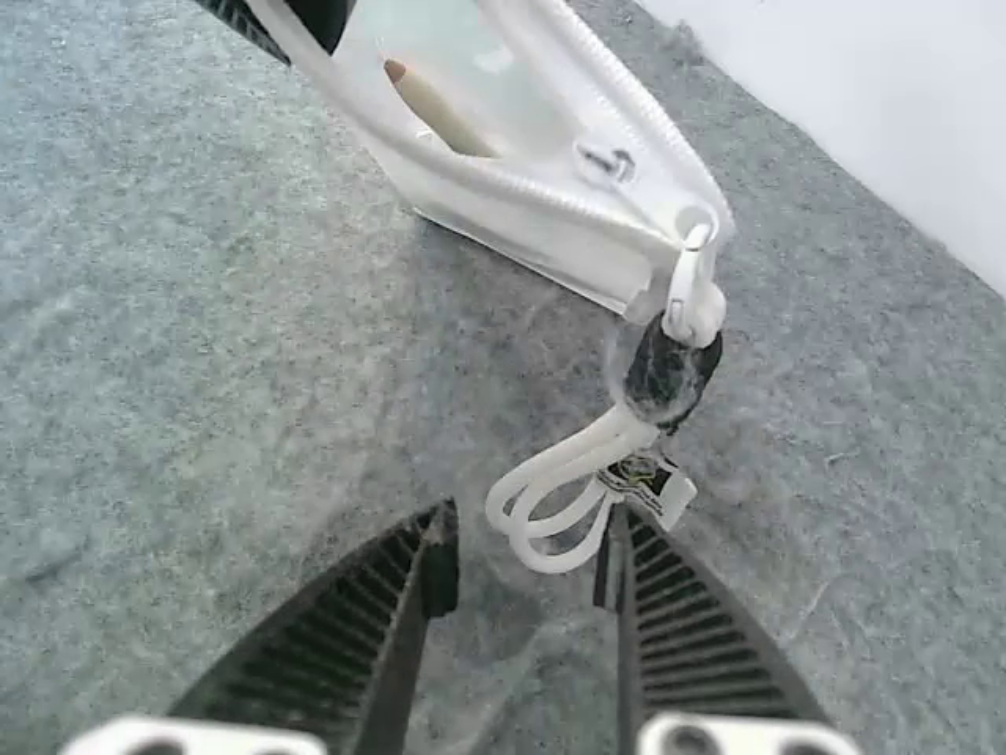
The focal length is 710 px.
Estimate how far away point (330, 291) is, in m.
0.300
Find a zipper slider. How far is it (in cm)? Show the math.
Position in the image: (686, 220)
Edges: (625, 150), (719, 328)
Size in pixels = sqrt((719 - 625)^2 + (328 - 150)^2) = 201 px
Real size ≈ 4.0 cm
Distance = focal length * real size / size in pixels = 710 * 4.0 / 201 = 14.1 cm
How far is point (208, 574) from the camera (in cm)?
22.8
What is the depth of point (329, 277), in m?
0.304
